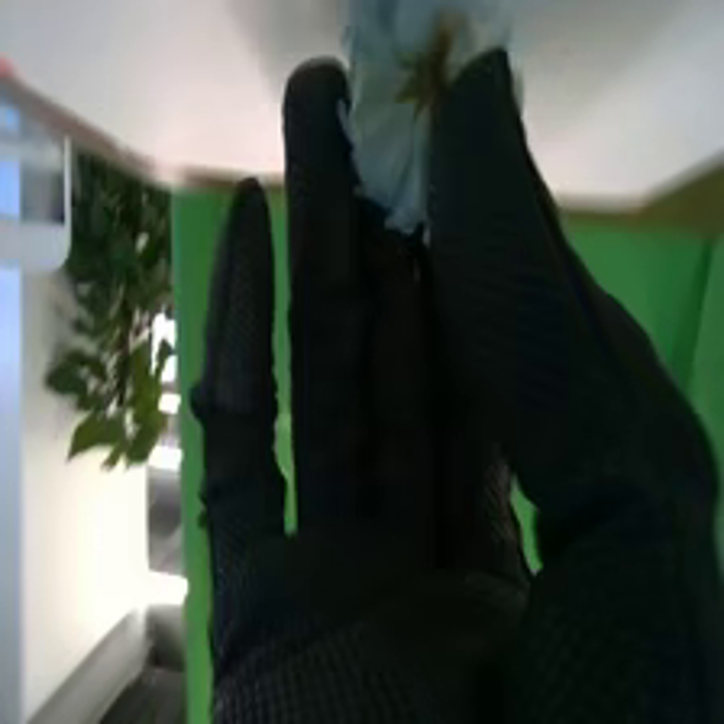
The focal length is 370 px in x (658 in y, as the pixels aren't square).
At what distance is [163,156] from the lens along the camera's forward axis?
21.0cm

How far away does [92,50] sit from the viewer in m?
0.14

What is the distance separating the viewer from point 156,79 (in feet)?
0.50

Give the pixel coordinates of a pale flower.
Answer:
(383, 153)

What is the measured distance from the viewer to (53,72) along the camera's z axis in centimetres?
15.0

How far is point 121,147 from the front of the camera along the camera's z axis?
0.658ft
